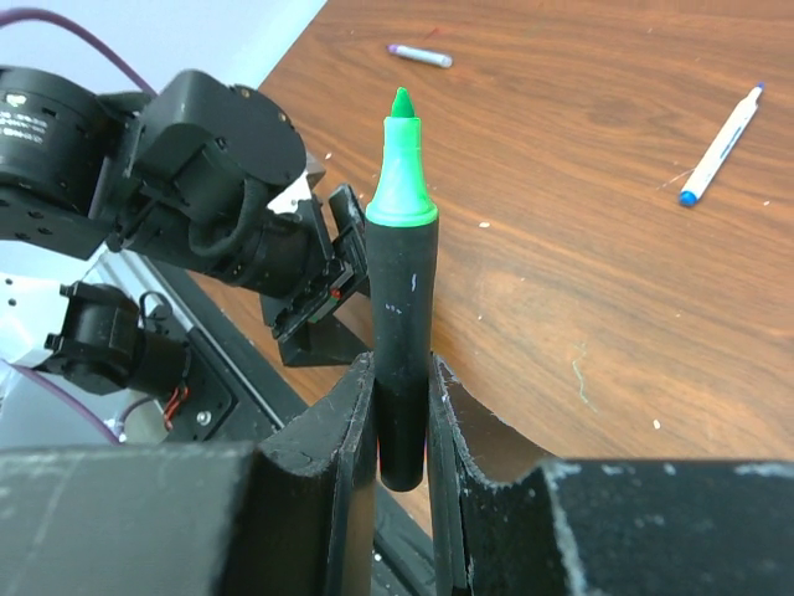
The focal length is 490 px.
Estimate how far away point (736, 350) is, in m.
0.314
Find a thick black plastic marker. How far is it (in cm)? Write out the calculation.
Location: (401, 311)
Edges: (371, 289), (433, 289)
Apparent size = 433 - 371 = 62 px
Physical size ≈ 1.4 cm
Distance from the camera = focal length * physical size / apparent size = 490 * 1.4 / 62 = 11.1 cm
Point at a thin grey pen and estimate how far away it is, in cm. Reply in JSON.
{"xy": [418, 55], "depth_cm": 55.4}
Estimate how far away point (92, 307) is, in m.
0.423
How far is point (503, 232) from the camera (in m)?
0.426
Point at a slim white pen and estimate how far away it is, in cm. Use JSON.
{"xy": [720, 143], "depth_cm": 36.3}
